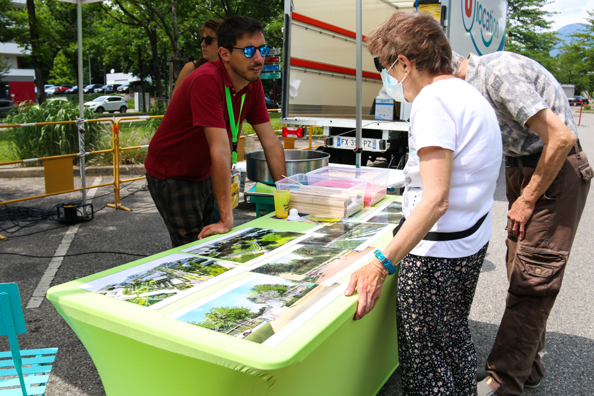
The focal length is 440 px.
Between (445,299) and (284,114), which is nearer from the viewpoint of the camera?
(445,299)

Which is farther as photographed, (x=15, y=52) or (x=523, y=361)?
(x=15, y=52)

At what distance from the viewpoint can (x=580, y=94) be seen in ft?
226

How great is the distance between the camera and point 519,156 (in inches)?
83.4

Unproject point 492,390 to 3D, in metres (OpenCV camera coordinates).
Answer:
(1.00, 0.99, 2.25)

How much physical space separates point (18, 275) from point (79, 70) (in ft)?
8.54

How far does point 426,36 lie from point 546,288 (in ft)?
4.45

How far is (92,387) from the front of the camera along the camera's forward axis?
7.79 ft

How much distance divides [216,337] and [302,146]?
33.2ft

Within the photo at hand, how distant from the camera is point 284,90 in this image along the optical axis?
687cm

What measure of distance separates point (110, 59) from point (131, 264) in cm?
3837

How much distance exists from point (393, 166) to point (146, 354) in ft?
20.3

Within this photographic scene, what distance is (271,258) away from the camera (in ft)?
6.01

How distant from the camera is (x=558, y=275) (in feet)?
6.79

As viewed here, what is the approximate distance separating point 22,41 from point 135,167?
16.0 meters

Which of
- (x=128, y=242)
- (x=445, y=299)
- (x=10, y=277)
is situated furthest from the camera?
(x=128, y=242)

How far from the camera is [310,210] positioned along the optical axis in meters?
2.55

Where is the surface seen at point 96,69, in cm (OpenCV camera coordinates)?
(-2491, -1598, 5456)

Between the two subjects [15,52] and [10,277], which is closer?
[10,277]

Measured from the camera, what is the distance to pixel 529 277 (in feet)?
6.88

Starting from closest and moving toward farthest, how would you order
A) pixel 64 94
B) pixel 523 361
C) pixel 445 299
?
pixel 445 299
pixel 523 361
pixel 64 94

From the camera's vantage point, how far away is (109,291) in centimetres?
147

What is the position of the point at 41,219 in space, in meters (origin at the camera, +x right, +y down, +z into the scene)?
(-3.21, 0.27, 5.51)
